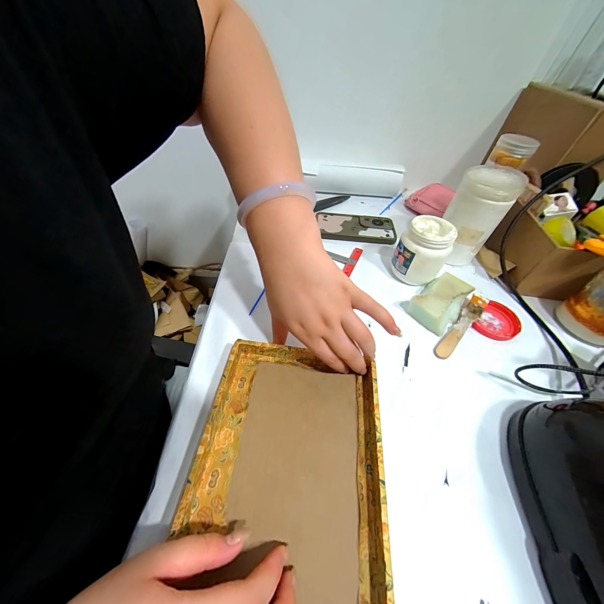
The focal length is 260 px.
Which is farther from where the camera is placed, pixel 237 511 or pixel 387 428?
pixel 387 428

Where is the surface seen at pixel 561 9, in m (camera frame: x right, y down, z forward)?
(0.415, -0.468, 0.412)

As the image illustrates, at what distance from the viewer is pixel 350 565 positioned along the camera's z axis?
20.9 cm

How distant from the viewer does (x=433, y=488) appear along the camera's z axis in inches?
9.90

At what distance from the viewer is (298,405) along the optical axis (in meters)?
0.29

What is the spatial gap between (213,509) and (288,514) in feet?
0.22

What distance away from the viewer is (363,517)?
229mm

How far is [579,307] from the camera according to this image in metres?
0.37

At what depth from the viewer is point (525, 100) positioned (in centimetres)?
50.5

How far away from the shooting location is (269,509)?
230 mm

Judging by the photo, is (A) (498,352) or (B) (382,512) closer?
(B) (382,512)

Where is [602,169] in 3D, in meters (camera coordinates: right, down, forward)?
(0.535, -0.236, 0.459)

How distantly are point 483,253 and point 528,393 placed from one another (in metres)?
0.28

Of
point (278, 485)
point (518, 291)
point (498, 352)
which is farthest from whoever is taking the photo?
point (518, 291)

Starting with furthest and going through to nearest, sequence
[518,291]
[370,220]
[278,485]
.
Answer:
[370,220] → [518,291] → [278,485]

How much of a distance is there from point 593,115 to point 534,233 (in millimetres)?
189

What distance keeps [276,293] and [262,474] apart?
17.6 cm

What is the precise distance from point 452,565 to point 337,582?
102 millimetres

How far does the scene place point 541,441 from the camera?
0.26m

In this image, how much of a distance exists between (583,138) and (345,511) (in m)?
0.65

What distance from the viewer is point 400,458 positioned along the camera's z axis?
0.27 m

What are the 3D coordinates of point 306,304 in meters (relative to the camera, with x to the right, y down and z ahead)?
(0.005, 0.003, 0.256)

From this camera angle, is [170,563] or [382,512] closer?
[170,563]
